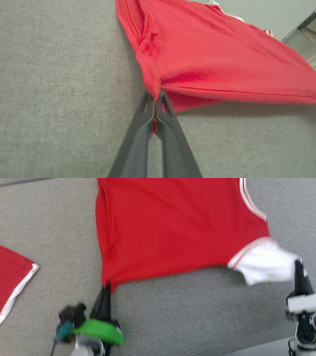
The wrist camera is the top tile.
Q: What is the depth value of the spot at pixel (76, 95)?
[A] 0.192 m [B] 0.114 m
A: [B] 0.114 m
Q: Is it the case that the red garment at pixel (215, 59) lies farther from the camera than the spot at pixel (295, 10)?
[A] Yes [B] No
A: [B] No
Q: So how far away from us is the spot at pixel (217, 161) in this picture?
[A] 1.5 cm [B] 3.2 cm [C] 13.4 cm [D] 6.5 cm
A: [C] 13.4 cm
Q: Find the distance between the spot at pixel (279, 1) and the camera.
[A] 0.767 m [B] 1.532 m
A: [A] 0.767 m
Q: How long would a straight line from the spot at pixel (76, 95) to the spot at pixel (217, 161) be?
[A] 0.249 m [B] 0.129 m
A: [B] 0.129 m
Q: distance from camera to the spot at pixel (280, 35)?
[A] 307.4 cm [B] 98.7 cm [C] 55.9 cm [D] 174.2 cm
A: [B] 98.7 cm
